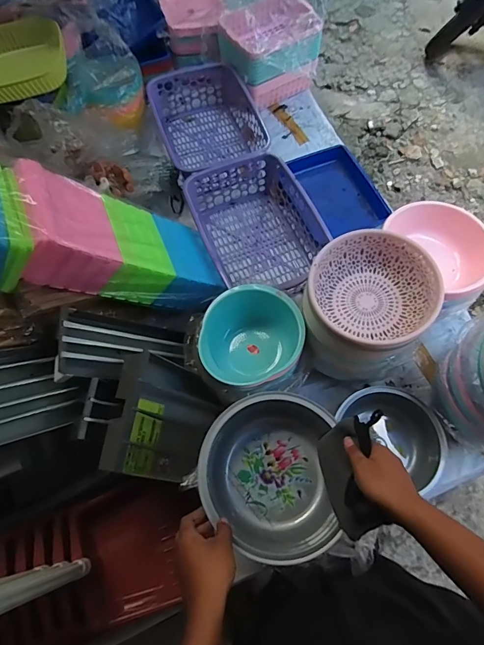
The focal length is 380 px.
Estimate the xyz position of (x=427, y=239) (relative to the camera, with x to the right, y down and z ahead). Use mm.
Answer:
(471, -210, 962)

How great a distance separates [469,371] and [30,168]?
0.922 m

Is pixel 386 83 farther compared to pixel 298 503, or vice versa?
pixel 386 83

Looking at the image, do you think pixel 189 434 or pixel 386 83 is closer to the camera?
pixel 189 434

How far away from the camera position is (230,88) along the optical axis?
132.5 cm

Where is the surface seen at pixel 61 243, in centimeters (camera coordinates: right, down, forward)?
(-31.7, -13.8, 66.7)

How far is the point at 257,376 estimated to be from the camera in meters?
0.925

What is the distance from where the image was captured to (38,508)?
30.99 inches

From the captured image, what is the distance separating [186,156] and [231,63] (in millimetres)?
332

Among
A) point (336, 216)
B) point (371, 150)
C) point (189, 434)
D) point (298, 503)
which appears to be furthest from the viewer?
point (371, 150)

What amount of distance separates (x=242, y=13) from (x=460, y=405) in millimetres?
1247

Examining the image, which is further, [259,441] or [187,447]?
[187,447]

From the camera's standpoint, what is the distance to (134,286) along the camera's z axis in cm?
84.8

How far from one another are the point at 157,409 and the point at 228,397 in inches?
6.00

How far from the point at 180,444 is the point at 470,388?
595mm

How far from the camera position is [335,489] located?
1.854 ft

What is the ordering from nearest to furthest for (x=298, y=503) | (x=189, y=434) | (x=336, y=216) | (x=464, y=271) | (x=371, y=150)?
(x=298, y=503) → (x=189, y=434) → (x=464, y=271) → (x=336, y=216) → (x=371, y=150)

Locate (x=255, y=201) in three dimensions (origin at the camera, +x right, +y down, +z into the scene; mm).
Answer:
(43, -384, 1209)

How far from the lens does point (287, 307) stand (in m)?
0.849

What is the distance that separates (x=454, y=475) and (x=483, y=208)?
4.340ft

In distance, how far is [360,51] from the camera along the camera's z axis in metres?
2.076

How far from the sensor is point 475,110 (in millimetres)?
1904

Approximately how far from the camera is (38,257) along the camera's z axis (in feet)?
2.228
